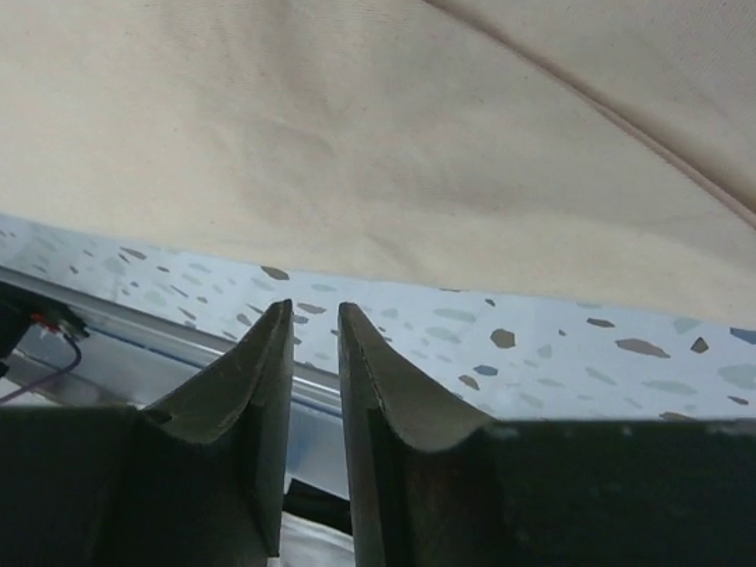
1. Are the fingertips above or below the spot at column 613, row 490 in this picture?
Above
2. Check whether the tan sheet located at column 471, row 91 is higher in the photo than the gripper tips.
Yes
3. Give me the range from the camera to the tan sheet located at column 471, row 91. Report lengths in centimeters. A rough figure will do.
15 cm
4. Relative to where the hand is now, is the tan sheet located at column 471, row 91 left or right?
Right
